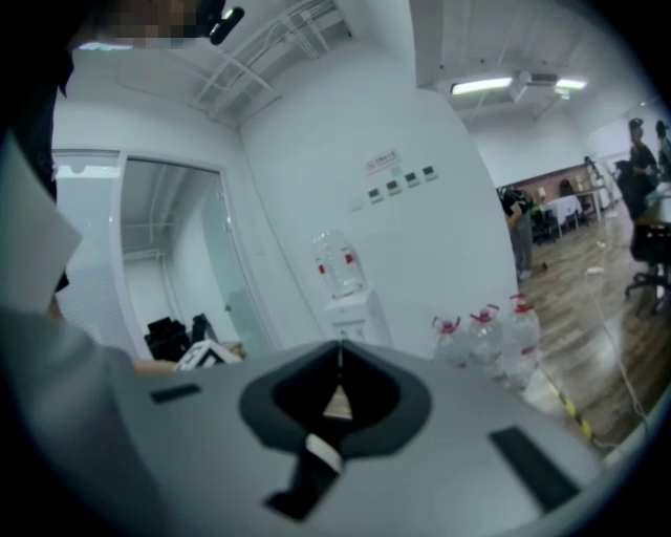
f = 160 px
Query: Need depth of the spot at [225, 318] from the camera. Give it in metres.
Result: 1.77 m
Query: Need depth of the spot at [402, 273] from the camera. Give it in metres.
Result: 1.05 m
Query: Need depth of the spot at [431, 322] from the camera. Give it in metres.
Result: 1.02 m
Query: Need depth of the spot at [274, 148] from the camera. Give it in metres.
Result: 1.26 m
